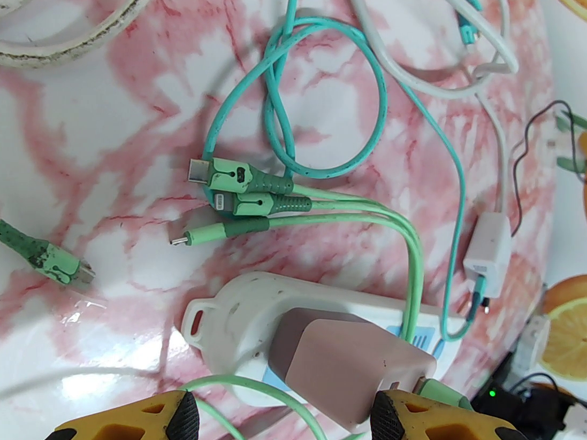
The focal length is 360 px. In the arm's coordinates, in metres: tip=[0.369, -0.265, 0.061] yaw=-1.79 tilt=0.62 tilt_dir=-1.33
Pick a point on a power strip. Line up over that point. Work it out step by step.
Power strip: pixel (231, 327)
Where the gripper would land: (197, 331)
Offset right in the image ~ 0.009 m
Offset up in the image ~ 0.005 m
Image right, in the arm's axes = (cos(yaw), sin(yaw)) = (cos(-1.79), sin(-1.79)) = (-0.217, -0.976)
Image up, in the arm's axes = (-sin(yaw), cos(yaw)) = (0.976, -0.217)
Move = offset right * image right + offset up * image up = 0.009 * (-0.217, -0.976) + 0.005 * (0.976, -0.217) = (0.003, -0.010) m
Goal = tip + move = (0.369, -0.265) + (0.003, -0.010) = (0.372, -0.275) m
Distance to move = sqrt(0.003**2 + (-0.010)**2) = 0.010 m
Lined up before moving (within 0.02 m)? 0.010 < 0.02, so yes
